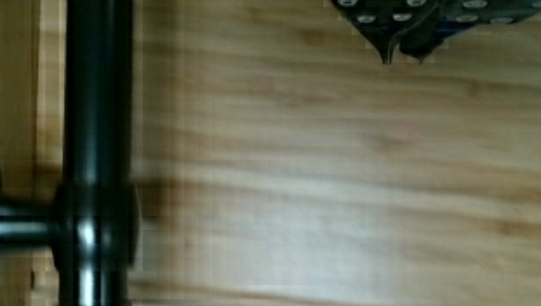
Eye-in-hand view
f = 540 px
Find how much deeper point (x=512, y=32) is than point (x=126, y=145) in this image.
approximately 4.9 cm
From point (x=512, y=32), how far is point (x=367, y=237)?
approximately 11.3 cm
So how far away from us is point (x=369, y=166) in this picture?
approximately 23.9 cm
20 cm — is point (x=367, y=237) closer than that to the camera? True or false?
false
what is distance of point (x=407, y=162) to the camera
approximately 23.8 cm
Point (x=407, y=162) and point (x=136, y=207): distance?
approximately 11.9 cm
